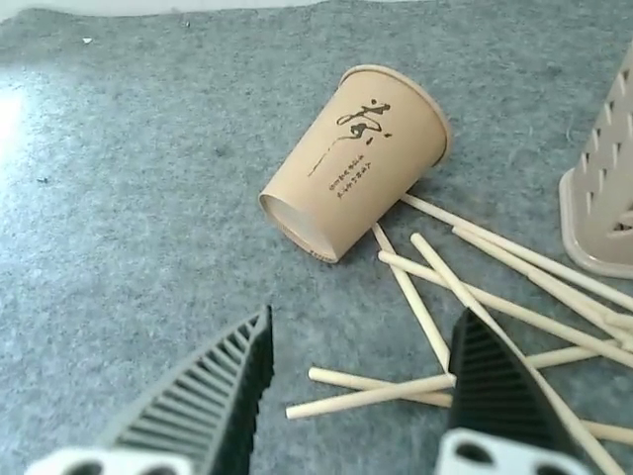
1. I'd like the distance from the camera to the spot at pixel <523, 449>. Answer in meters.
0.074 meters
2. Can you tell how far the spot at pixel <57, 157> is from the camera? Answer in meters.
0.308 meters
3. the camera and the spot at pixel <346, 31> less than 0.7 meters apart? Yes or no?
yes
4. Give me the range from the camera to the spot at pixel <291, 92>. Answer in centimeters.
30.9 centimeters
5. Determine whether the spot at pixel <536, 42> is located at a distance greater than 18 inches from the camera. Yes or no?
no
